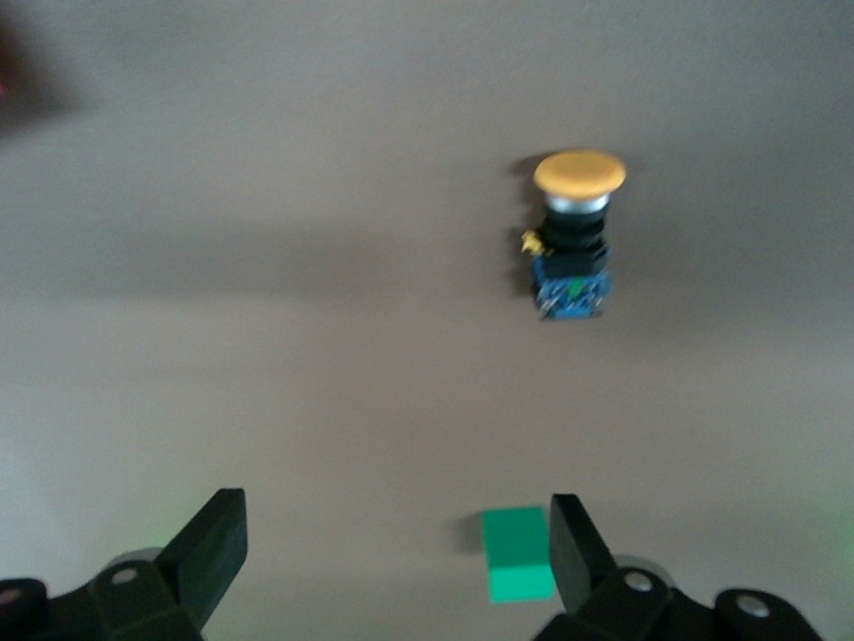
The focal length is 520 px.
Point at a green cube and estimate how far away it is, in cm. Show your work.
Location: (517, 530)
Endpoints: (513, 509), (523, 600)
Size in the image = √((523 - 513)² + (600 - 509)²) = 92 px
Actual size ≈ 6.7 cm
Depth = focal length × actual size / size in the image = 520 × 6.7 / 92 = 37.9 cm
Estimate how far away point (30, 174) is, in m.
0.244
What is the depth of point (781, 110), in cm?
23.7
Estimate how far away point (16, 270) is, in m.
0.274
